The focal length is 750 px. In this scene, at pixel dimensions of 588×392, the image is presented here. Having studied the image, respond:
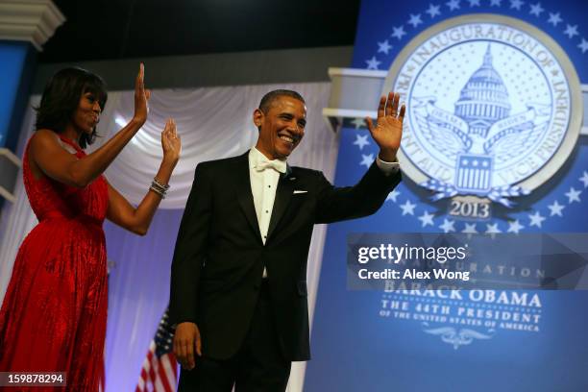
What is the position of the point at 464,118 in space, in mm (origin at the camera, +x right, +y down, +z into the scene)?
(1099, -498, 4836)

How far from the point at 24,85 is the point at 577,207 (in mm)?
5016

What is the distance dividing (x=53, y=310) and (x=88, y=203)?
35 centimetres

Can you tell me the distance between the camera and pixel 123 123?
6.90 metres

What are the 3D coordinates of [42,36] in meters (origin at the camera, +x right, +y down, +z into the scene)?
(-2.28, -1.45, 6.81)

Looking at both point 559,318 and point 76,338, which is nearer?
point 76,338

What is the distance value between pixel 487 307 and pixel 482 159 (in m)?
0.93

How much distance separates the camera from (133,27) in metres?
7.01

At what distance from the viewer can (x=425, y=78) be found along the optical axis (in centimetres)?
500

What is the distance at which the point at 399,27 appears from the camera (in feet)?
17.4

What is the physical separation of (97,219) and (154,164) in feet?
14.1

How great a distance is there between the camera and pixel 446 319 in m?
4.52

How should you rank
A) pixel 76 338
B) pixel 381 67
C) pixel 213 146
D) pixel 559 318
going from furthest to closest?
pixel 213 146
pixel 381 67
pixel 559 318
pixel 76 338

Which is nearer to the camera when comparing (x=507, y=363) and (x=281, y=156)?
(x=281, y=156)

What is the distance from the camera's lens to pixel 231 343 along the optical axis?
2.14m

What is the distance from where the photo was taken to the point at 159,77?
284 inches

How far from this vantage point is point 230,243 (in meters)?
2.27

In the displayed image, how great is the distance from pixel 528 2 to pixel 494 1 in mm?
225

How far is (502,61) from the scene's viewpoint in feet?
16.1

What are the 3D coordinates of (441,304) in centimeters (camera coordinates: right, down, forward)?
(90, 66, 457)

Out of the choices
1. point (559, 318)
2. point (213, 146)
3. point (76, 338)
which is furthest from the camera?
point (213, 146)

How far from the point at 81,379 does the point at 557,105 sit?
3588mm

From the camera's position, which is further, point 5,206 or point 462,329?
point 5,206
